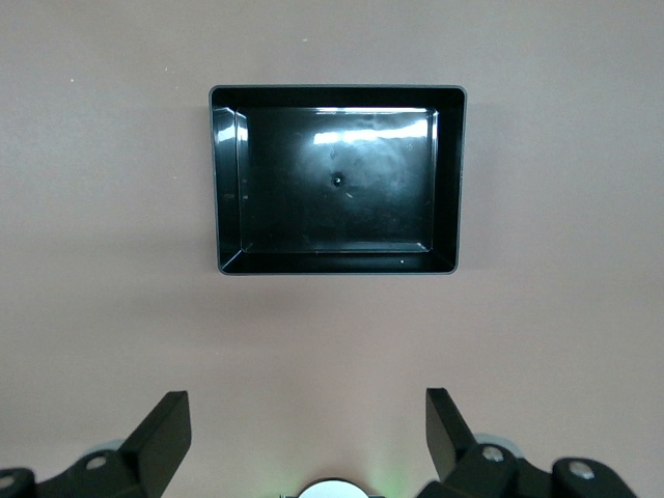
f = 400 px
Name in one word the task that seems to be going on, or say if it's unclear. Unclear
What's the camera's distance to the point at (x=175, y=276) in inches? 25.1
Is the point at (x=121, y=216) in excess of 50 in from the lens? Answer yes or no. No
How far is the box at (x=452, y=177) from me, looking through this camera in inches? 21.7
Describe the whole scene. An empty, shiny black rectangular tray sits on a plain beige-grey surface. Two dark gripper fingers reach in from the bottom corners, with a bright white rounded shape between them at the bottom edge.
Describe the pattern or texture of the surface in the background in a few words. Plain and mostly smooth, with tiny specks
